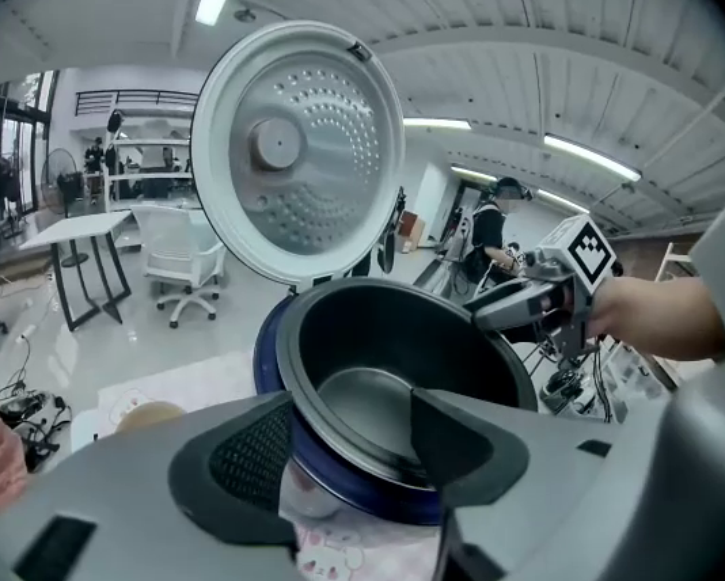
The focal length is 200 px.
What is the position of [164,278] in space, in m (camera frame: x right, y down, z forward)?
(-1.323, -0.081, 1.041)

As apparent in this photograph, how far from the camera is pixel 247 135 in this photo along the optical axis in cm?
12.0

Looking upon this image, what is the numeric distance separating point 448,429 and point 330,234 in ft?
0.745

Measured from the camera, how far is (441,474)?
62mm

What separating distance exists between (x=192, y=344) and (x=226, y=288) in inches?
30.98

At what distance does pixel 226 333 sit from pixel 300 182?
156.6cm

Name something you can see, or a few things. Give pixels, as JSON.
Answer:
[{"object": "rice cooker", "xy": [368, 492]}]

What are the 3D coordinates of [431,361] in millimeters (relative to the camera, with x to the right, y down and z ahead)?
(97, 100, 276)

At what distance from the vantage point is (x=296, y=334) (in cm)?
15.2

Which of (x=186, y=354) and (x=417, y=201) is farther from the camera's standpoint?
(x=417, y=201)

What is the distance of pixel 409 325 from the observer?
28.2 cm

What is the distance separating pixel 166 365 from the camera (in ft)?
3.020

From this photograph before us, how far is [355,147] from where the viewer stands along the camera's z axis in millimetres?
214

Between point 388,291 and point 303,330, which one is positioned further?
point 388,291

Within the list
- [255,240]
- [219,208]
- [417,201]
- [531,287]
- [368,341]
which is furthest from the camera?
[417,201]

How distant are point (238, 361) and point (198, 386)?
0.282ft

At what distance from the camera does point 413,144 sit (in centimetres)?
399.3

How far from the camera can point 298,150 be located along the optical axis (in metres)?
0.155
